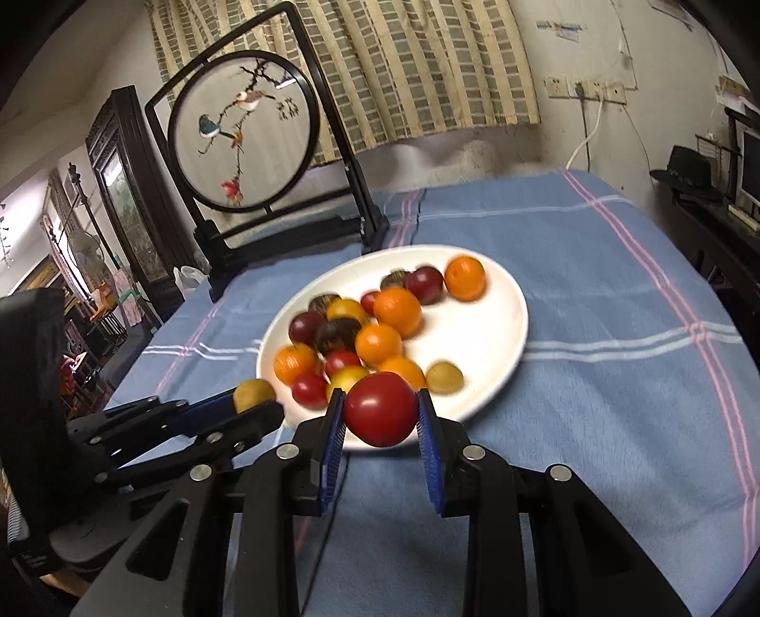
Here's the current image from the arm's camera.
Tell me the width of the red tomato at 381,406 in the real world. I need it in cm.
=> 2.9 cm or so.
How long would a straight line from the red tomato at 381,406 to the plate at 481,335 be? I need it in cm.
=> That's roughly 16.5 cm.
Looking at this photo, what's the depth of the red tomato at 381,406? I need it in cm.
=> The depth is 10.7 cm.
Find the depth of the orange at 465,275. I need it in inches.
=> About 10.6 in from the camera.
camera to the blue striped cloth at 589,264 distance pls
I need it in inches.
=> Depth: 10.8 in.
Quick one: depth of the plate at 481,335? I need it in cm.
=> About 24.6 cm.
